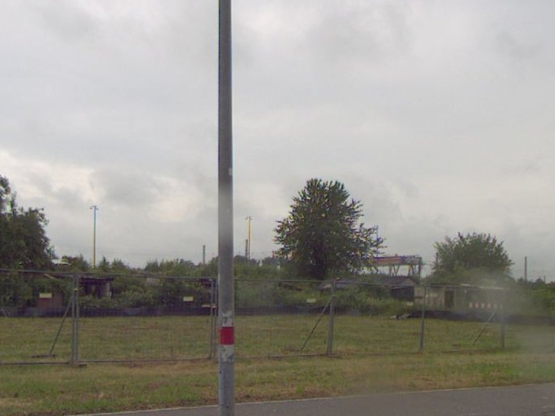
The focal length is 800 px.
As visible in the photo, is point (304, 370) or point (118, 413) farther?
point (304, 370)

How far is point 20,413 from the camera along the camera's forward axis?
914 cm

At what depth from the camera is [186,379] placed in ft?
41.6

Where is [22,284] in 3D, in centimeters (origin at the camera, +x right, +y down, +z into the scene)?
(-1410, 398, 4285)

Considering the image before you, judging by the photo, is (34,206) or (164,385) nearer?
(164,385)

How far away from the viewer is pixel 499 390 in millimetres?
12925

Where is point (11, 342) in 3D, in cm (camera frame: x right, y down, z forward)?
(-663, 318, 1915)

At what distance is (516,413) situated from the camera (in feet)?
35.8

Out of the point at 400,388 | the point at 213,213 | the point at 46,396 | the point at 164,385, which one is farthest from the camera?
the point at 400,388

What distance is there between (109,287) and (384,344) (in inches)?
1177

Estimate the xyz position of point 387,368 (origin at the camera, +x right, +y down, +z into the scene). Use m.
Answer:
(1.99, 2.88, 15.26)

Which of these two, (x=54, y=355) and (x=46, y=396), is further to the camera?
(x=54, y=355)

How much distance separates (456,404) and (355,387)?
182 centimetres

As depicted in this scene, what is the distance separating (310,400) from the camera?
10996mm

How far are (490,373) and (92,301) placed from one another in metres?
34.8

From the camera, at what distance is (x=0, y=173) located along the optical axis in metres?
48.2

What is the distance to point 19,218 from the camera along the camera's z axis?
4603cm

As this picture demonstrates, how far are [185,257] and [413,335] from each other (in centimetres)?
2706

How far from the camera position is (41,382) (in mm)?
11601

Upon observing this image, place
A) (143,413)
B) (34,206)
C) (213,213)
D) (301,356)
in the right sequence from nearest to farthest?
(213,213), (143,413), (301,356), (34,206)

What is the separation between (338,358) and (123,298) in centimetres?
3232

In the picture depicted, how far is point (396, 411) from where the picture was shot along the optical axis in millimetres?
10581

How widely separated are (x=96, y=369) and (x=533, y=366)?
27.1 ft
